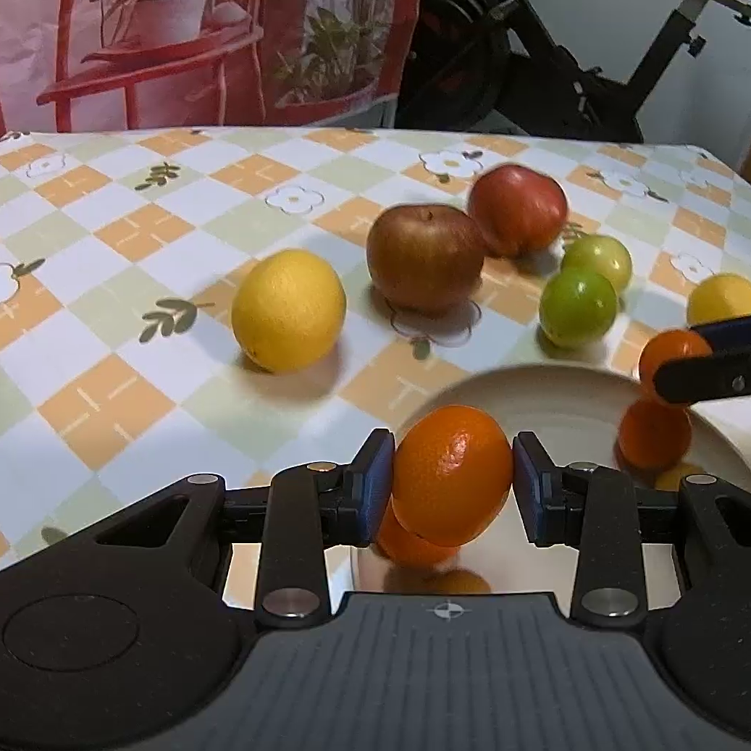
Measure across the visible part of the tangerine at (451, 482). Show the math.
Actual size ≈ 4.1 cm
Edges: (447, 547), (457, 405)
Size in pixels = √((457 - 447)² + (547 - 405)²) = 142 px
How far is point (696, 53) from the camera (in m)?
1.073
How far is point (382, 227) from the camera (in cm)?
29.1
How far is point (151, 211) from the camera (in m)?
0.349
